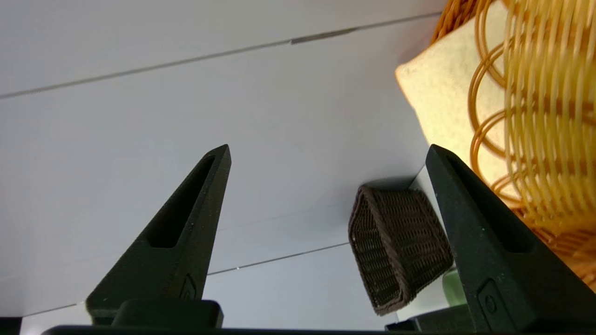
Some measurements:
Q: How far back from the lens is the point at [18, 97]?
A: 0.225m
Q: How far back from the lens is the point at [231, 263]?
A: 0.885m
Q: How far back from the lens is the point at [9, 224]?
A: 0.400m
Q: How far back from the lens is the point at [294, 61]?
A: 0.246m
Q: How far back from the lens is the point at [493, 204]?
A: 0.087m
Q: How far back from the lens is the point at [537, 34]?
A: 0.136m
